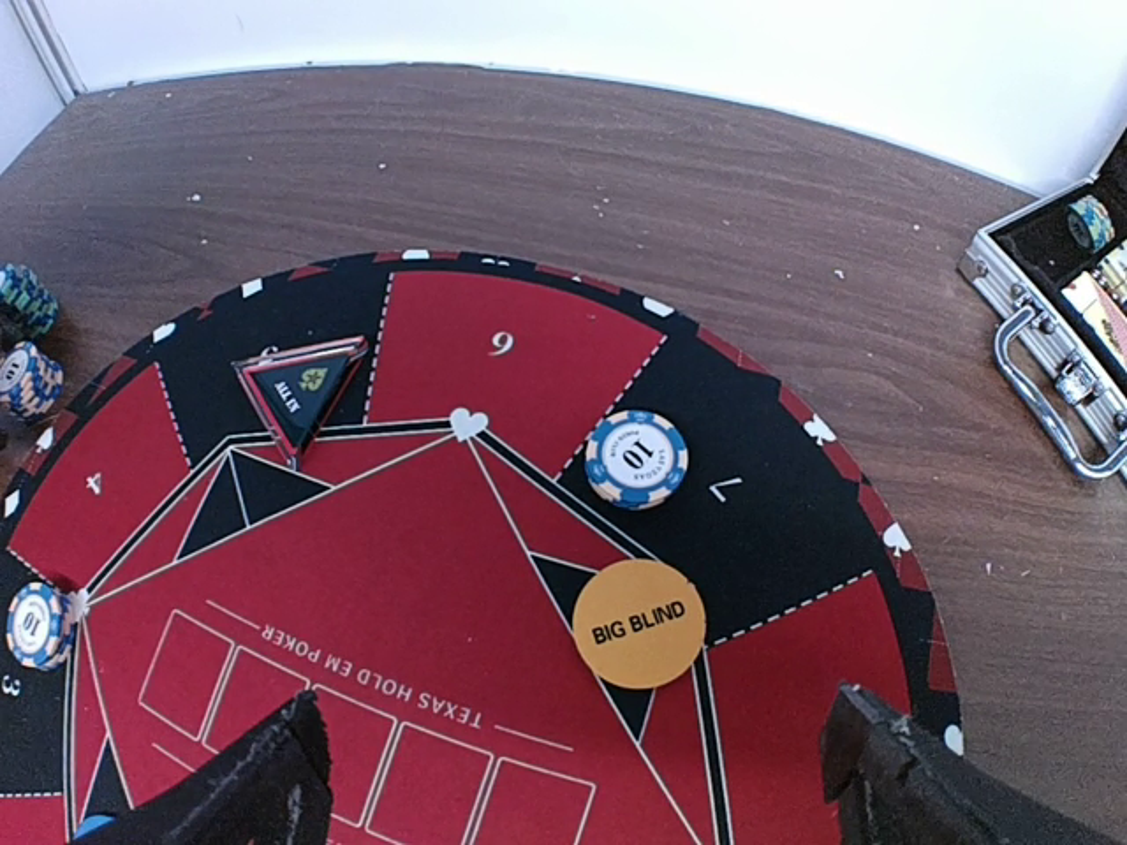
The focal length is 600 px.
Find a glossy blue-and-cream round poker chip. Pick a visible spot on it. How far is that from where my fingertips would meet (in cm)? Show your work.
Where the fingertips would meet: at (581, 737), depth ~ 9.2 cm
Glossy blue-and-cream round poker chip: at (636, 465), depth ~ 23.1 cm
Forward = object depth - fingertip depth = 23.1 - 9.2 = 13.9 cm
Right of the fingertips ~ 2.3 cm
Down from the fingertips ~ -3.6 cm
Distance = sqrt(forward**2 + right**2 + down**2) = sqrt(13.9**2 + 2.3**2 + (-3.6)**2) = 14.5 cm
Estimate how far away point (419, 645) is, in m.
0.205
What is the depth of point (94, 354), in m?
0.272
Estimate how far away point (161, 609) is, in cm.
20.4
